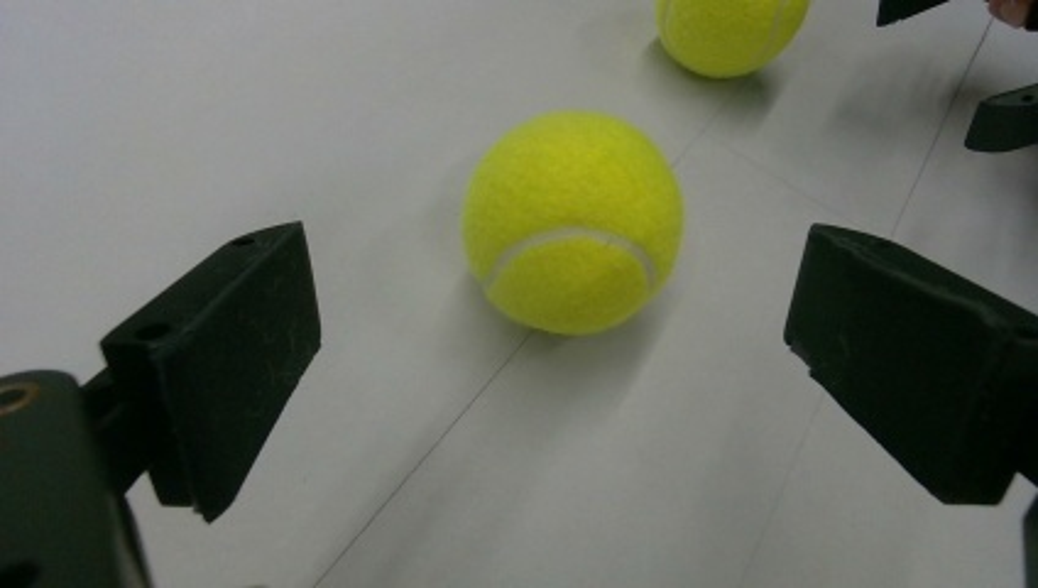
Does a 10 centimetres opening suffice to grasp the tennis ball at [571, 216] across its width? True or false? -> True
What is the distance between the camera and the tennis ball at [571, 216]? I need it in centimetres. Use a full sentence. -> From the look of it, the tennis ball at [571, 216] is 13.2 centimetres from the camera.
